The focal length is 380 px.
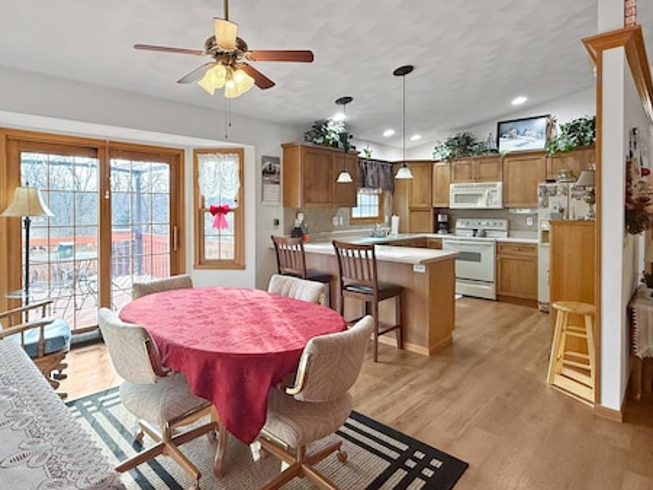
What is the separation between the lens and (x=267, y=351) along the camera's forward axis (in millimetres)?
1589

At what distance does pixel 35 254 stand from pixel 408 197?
218 inches

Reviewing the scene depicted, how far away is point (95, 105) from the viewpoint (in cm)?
294

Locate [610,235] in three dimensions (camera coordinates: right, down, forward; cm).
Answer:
(171, -7, 265)

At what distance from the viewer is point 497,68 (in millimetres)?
4236

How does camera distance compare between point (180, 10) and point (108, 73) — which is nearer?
point (180, 10)

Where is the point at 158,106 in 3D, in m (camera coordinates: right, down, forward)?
(-1.60, -1.32, 3.41)

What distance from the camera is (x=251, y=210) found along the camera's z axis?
442 cm

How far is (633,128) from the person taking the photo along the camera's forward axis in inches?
123

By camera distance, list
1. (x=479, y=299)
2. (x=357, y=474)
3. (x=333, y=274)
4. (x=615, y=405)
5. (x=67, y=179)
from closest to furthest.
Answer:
(x=357, y=474)
(x=615, y=405)
(x=67, y=179)
(x=333, y=274)
(x=479, y=299)

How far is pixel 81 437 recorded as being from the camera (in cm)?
85

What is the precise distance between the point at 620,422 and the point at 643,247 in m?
2.61

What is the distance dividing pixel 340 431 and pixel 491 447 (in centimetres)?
83

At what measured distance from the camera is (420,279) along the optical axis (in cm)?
370

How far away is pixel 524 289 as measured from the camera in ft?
18.5

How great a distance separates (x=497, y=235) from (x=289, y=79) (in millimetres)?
4238

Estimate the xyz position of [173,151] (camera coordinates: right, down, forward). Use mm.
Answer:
(-1732, -1055, 4077)

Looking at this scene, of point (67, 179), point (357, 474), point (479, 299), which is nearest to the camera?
point (357, 474)

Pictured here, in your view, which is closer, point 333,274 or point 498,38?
point 498,38

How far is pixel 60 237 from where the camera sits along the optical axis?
328 cm

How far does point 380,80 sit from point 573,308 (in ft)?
8.59

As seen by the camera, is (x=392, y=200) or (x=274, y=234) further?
(x=392, y=200)

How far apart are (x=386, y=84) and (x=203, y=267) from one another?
2849mm
